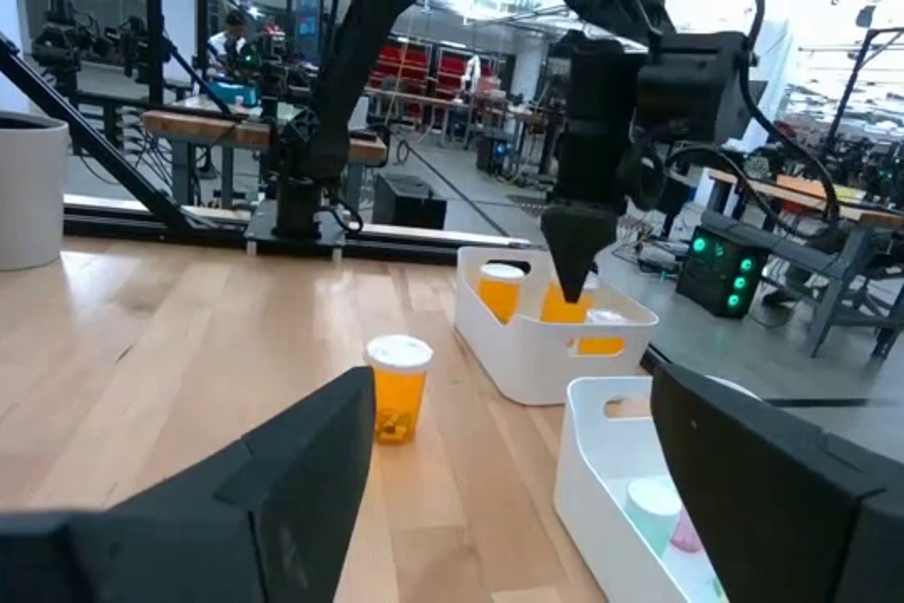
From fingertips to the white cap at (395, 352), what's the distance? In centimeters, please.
27.1 cm
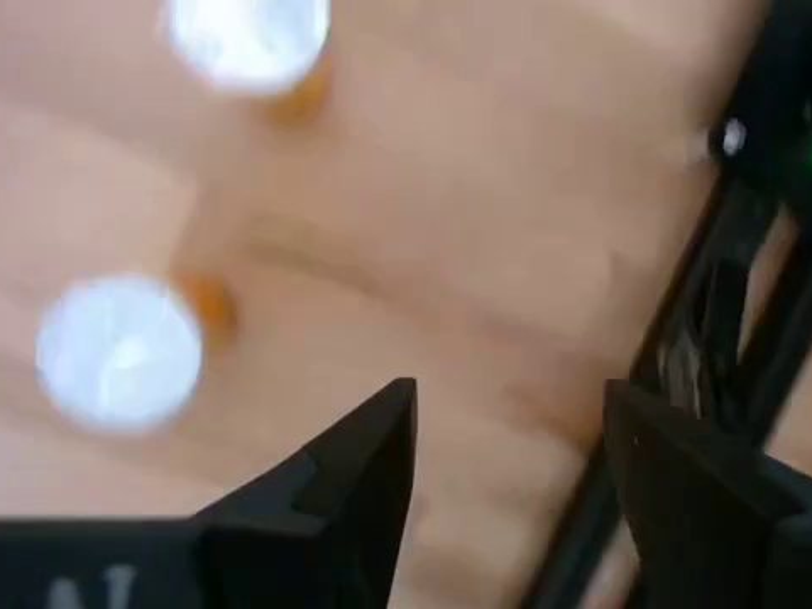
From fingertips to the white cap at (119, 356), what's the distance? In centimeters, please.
12.5 cm
